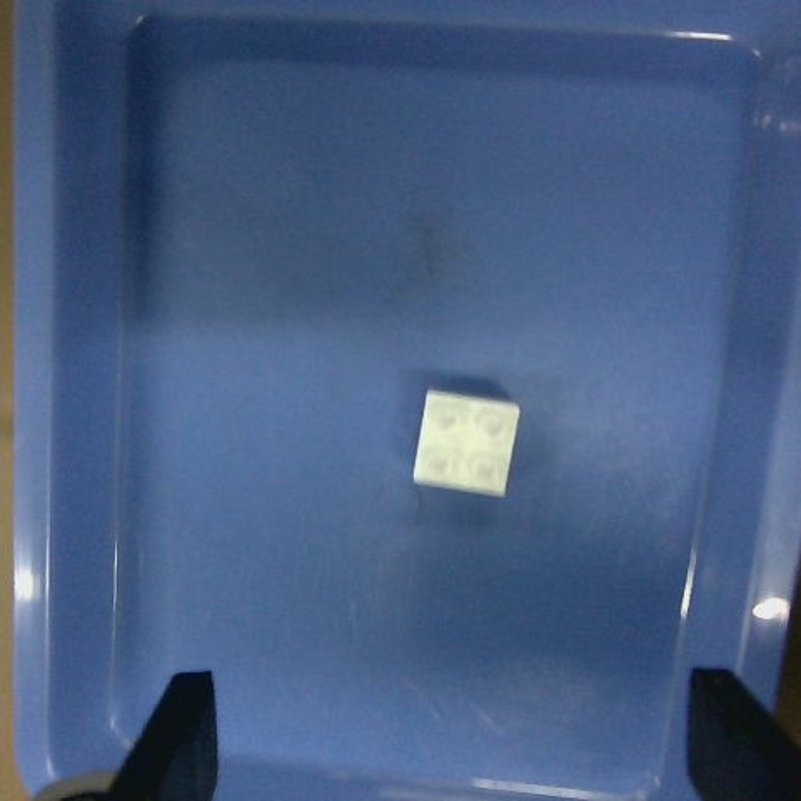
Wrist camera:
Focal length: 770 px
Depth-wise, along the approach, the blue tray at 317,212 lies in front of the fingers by 13.3cm.
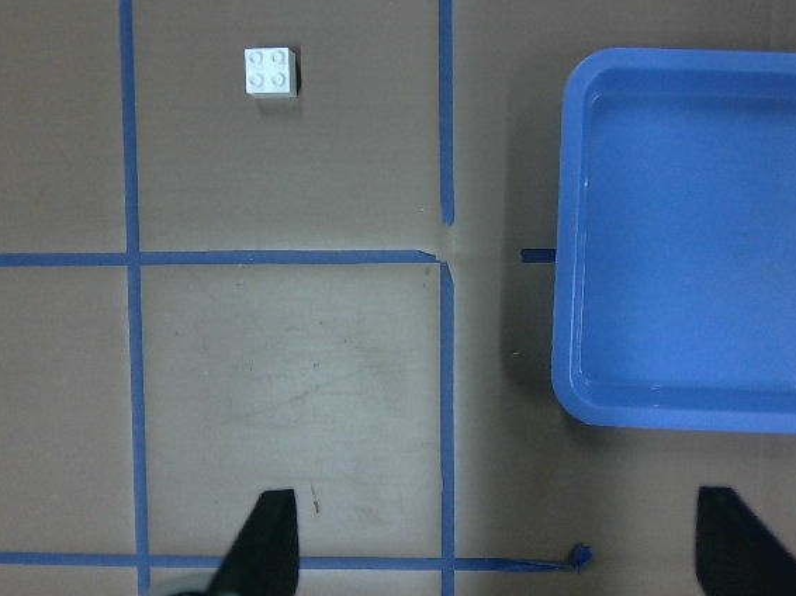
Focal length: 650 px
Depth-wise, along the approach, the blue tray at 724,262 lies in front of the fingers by 33.1cm.
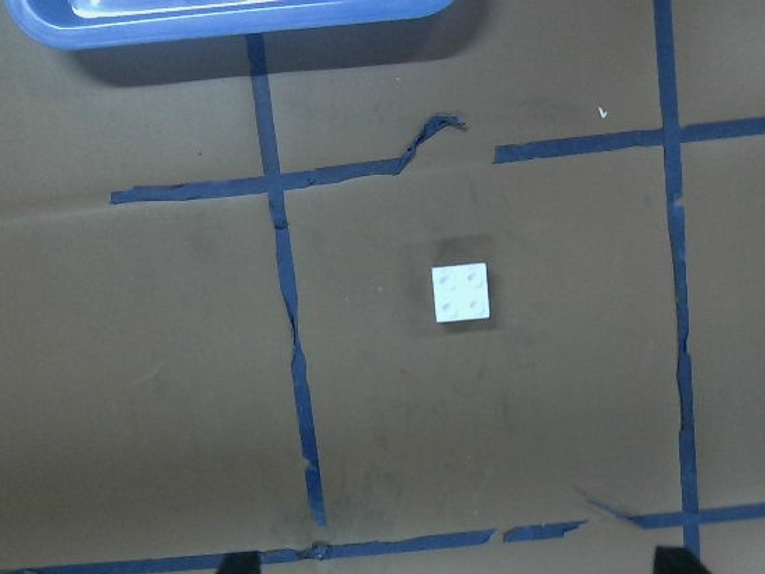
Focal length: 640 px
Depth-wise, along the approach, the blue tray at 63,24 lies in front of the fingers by 22.1cm.
